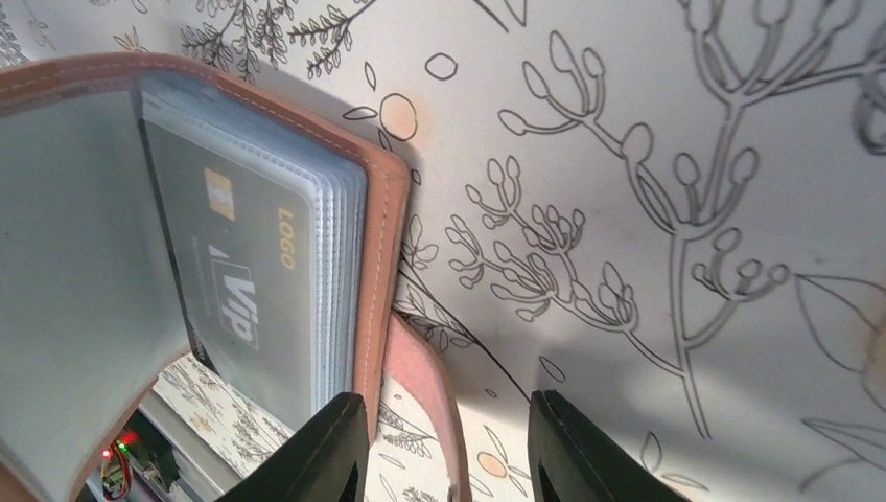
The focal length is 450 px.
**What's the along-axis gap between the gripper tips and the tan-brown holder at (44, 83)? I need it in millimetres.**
~23 millimetres.

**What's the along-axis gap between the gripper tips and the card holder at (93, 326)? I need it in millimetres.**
~26 millimetres.

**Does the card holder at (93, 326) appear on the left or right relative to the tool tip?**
Left.

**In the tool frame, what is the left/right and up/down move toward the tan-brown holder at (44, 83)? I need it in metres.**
Left by 0.084 metres and up by 0.064 metres.

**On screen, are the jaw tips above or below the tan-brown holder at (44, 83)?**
Below.

